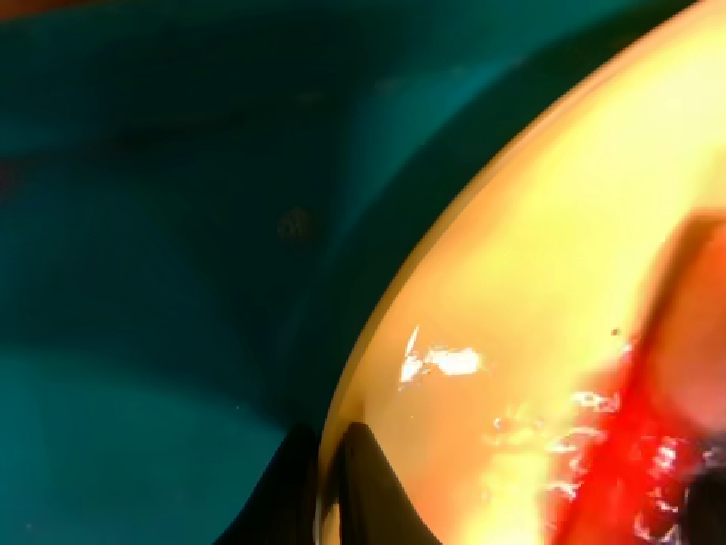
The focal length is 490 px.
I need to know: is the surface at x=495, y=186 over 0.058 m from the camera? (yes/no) Yes
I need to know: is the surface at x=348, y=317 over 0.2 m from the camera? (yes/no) No
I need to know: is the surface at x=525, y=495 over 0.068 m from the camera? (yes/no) Yes
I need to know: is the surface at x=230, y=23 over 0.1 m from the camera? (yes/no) No
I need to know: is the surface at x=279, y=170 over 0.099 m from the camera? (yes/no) No
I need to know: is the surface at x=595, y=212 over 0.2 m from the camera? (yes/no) No
